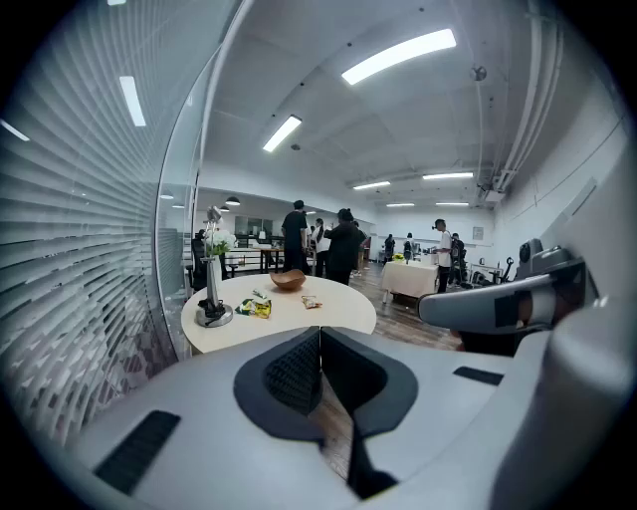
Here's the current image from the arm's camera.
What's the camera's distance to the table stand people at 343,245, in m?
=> about 2.013 metres
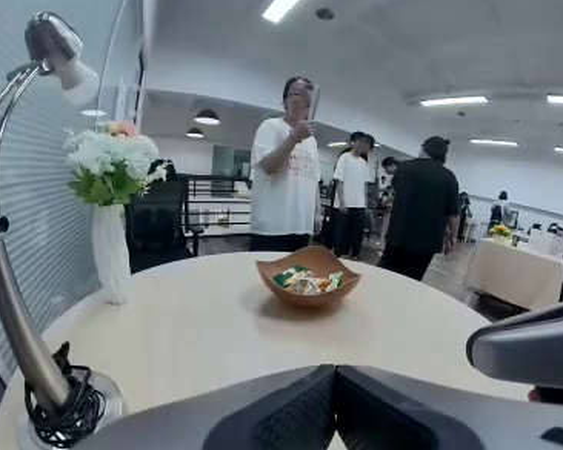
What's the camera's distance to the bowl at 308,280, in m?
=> about 0.498 metres
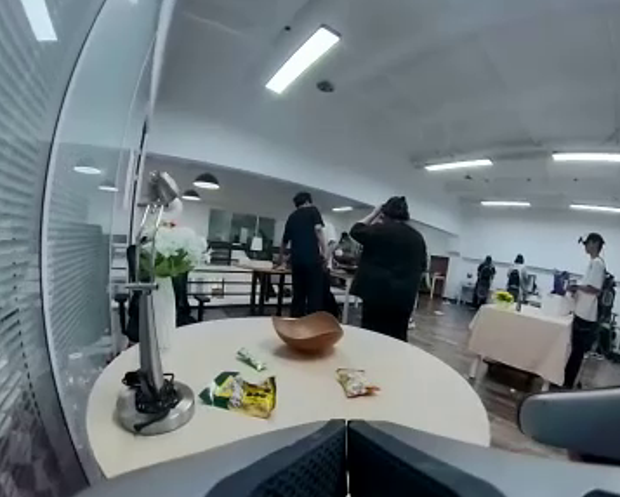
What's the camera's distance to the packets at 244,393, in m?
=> about 0.487 metres
